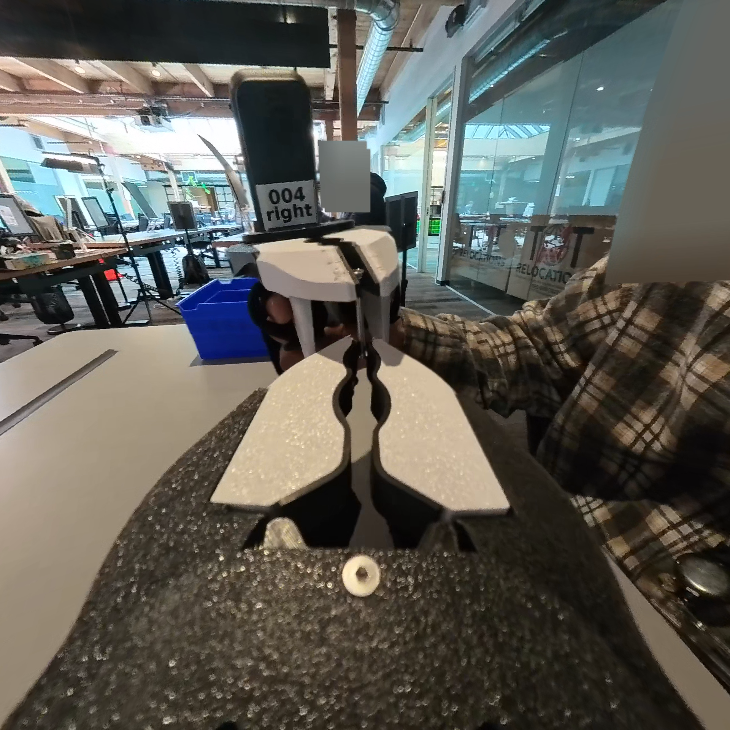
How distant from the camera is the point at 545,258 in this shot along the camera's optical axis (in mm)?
2539

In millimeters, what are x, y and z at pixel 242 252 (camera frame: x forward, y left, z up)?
(145, 58, 54)

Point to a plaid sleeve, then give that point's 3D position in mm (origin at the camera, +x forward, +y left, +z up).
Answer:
(573, 375), at (306, -208, -10)

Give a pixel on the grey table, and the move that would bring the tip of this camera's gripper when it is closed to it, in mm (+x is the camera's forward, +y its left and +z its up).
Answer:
(99,414), offset (251, 342, -74)

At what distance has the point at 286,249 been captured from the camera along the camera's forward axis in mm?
129

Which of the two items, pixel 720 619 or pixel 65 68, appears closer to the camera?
pixel 720 619

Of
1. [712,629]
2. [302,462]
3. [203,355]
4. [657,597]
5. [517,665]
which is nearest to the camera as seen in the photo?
[517,665]

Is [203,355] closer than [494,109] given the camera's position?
Yes

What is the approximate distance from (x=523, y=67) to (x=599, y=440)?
11.319ft

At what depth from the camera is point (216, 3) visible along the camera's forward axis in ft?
9.44

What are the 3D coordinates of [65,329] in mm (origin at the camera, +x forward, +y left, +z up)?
(2871, 2803, 333)

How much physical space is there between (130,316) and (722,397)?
13.345 feet

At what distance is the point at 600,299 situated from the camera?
0.30 meters

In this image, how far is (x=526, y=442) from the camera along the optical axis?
1.537ft

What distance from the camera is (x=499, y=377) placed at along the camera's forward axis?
0.32 metres

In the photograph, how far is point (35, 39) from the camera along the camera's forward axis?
296.0 cm

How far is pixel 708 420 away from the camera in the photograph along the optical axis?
226mm

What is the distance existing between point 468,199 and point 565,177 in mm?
1462

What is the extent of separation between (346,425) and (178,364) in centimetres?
54.5

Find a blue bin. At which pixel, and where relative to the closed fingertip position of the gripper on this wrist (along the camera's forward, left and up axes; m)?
(225, 320), offset (0.361, 0.229, 0.064)
